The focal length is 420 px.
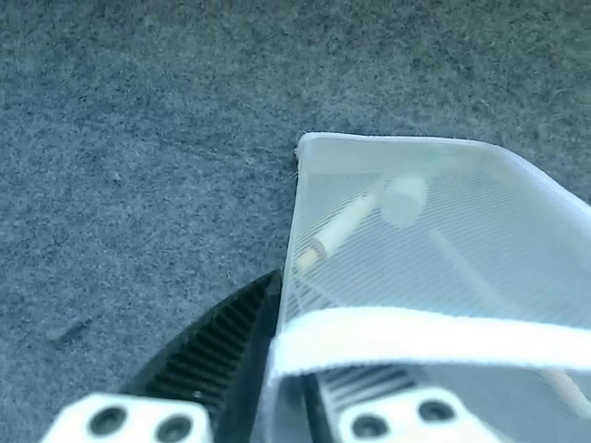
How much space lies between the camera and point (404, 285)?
25.0 centimetres

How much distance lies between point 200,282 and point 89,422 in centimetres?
20.4

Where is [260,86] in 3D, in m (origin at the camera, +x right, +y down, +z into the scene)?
(-0.024, -0.093, 0.288)

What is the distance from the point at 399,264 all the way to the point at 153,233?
0.161 meters

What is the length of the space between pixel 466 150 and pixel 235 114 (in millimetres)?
155

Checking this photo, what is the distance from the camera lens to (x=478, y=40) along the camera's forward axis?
11.12 inches

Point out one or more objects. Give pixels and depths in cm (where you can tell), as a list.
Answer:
- white-capped glue stick (404, 198): 25.5 cm
- thin pencil-like stick (336, 231): 25.5 cm
- mesh (462, 250)

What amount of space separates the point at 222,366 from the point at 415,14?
279 millimetres

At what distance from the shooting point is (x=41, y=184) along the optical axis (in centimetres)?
28.9

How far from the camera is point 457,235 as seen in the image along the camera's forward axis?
0.251m

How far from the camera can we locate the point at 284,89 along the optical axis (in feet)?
0.940

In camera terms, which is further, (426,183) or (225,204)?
(225,204)

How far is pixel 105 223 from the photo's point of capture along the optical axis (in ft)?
0.928

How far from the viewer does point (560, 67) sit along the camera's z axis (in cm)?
27.7

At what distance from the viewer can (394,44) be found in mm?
285

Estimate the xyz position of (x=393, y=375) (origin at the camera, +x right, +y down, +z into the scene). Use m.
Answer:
(0.021, 0.032, 0.088)

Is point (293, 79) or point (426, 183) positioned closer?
point (426, 183)
